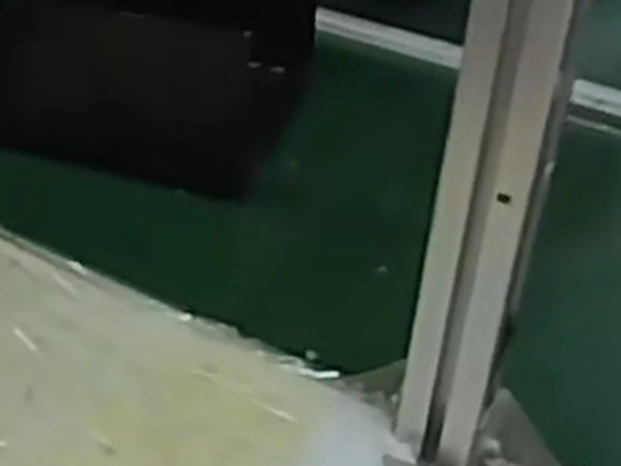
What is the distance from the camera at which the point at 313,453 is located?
0.63 metres

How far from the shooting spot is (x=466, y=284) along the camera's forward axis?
0.56 metres

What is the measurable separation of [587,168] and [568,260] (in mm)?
90

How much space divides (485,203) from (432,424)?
14.1cm

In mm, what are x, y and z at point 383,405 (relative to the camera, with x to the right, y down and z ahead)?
(38, 95, 665)

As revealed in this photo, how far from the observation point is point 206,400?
2.146 feet

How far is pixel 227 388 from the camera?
661mm

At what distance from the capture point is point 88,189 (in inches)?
33.89

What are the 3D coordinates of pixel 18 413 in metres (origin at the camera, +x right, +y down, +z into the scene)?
(-0.164, 0.102, 0.636)

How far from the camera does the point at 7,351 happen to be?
2.197 ft

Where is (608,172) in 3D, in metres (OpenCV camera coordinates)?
(0.243, -0.052, 1.009)

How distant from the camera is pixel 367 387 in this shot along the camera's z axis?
2.220ft

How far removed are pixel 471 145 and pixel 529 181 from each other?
0.094 ft

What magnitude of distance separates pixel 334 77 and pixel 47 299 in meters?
0.35

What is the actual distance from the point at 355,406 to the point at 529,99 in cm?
22.8

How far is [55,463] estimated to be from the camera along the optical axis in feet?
2.01

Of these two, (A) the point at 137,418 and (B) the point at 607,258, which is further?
(B) the point at 607,258

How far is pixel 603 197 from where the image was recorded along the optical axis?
40.19 inches

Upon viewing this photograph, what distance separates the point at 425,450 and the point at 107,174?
359 mm
